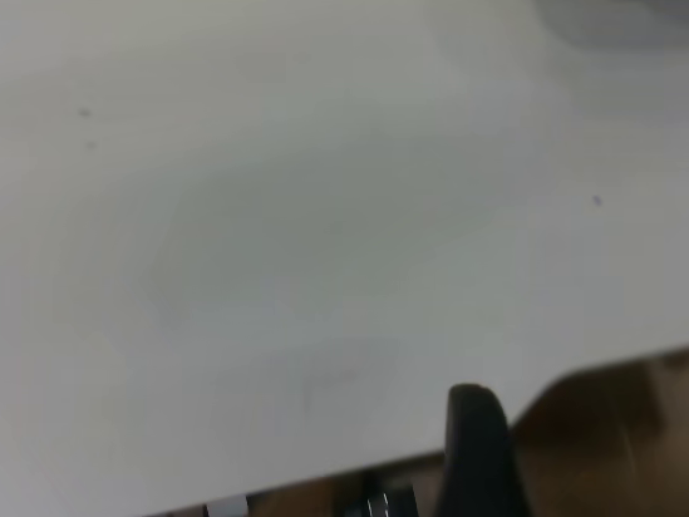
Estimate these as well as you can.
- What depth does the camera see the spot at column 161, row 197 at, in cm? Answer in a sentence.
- Measured from the camera, the spot at column 161, row 197 is 44.1 cm away.
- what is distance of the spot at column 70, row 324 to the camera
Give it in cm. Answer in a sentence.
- The camera is separated from the spot at column 70, row 324 by 42.2 cm.
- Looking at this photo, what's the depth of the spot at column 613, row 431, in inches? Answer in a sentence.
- The range from the camera to the spot at column 613, row 431 is 50.2 in.
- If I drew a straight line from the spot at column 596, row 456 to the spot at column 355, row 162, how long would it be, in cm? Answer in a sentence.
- The distance of the spot at column 596, row 456 from the spot at column 355, row 162 is about 99.2 cm.
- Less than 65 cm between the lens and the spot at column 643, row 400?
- No
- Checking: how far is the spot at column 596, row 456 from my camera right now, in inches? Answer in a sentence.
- Measured from the camera, the spot at column 596, row 456 is 49.8 in away.
